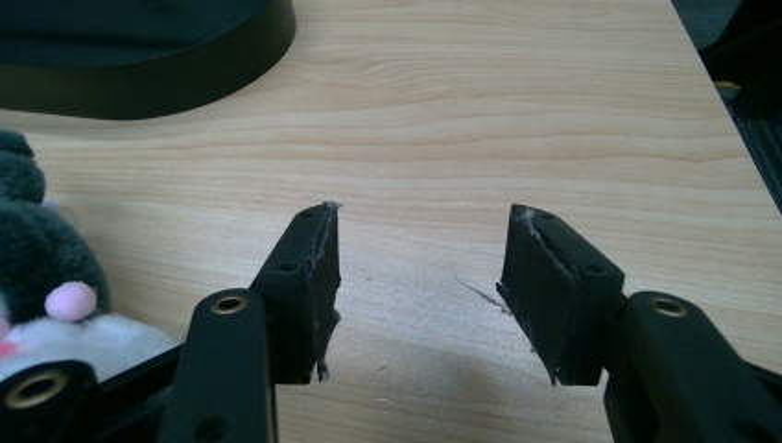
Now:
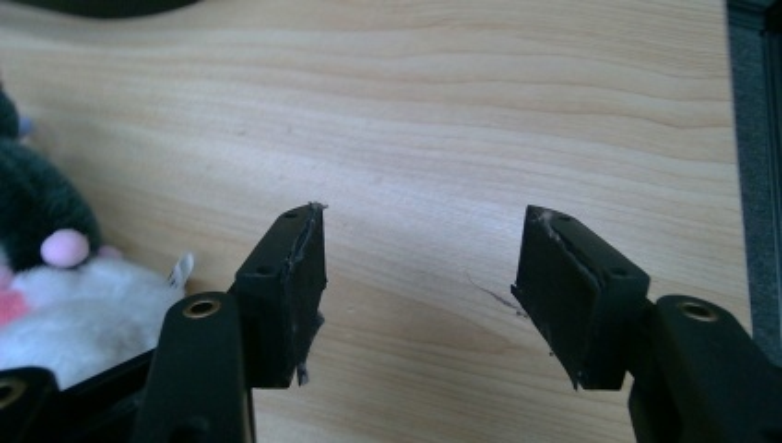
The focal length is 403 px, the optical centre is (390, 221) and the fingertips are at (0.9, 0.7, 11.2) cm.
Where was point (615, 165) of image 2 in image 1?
[639, 199]
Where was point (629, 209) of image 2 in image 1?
[665, 239]
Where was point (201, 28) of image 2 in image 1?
[223, 118]
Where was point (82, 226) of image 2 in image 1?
[92, 282]
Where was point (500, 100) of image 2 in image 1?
[512, 152]
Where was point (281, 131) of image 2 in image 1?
[298, 197]
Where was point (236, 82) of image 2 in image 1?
[254, 158]
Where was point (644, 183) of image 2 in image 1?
[675, 214]
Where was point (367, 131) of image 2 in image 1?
[385, 190]
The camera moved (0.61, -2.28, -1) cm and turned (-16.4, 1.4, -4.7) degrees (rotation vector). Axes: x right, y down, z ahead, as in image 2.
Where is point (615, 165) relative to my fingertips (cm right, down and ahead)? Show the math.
Match in image 1: (639, 199)
Lens distortion: small
With the camera's turn undone = (639, 199) rotated by (16.4, -1.4, 4.7) degrees = (644, 101)
Disparity in y = 101 - 165 = -64 px
Pixels from centre = 101 - 221 = -120 px
Depth = (focal length * move down - pixels from centre * move ahead) / disparity = (403 * (-2.28) - (-120) * (-1)) / (-64) = (-918.84 - 120) / (-64) = -1038.84 / (-64) = 16.2 cm
Right of the camera = (x - centre x) * depth / focal length = (615 - 390) * 16.2 / 403 = 9.0 cm
Down from the camera = (y - centre y) * depth / focal length = (165 - 221) * 16.2 / 403 = -2.3 cm
Offset = (right, down, depth) - fingertips = (9.0, -2.3, 16.2) - (0.9, 0.7, 11.2) = (8.1, -3.0, 5.0) cm
Is that point where the fingertips would close? no
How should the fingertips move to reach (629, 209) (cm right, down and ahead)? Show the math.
Match in image 1: (665, 239)
Lens distortion: small
With the camera's turn undone = (665, 239) rotated by (16.4, -1.4, 4.7) degrees = (659, 145)
Disparity in y = 145 - 209 = -64 px
Pixels from centre = 145 - 221 = -76 px
Depth = (focal length * move down - pixels from centre * move ahead) / disparity = (403 * (-2.28) - (-76) * (-1)) / (-64) = (-918.84 - 76) / (-64) = -994.84 / (-64) = 15.5 cm
Right of the camera = (x - centre x) * depth / focal length = (629 - 390) * 15.5 / 403 = 9.2 cm
Down from the camera = (y - centre y) * depth / focal length = (209 - 221) * 15.5 / 403 = -0.5 cm
Offset = (right, down, depth) - fingertips = (9.2, -0.5, 15.5) - (0.9, 0.7, 11.2) = (8.3, -1.2, 4.3) cm
Is that point where the fingertips would close? no
